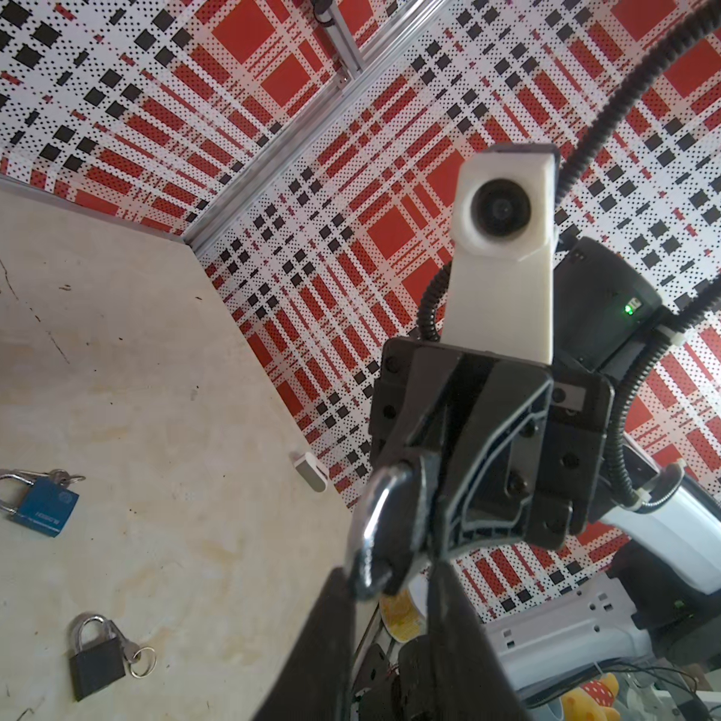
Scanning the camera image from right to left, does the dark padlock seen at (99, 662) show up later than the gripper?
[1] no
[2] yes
2
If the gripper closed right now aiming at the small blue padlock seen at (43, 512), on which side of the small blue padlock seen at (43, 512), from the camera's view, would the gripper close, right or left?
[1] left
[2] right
2
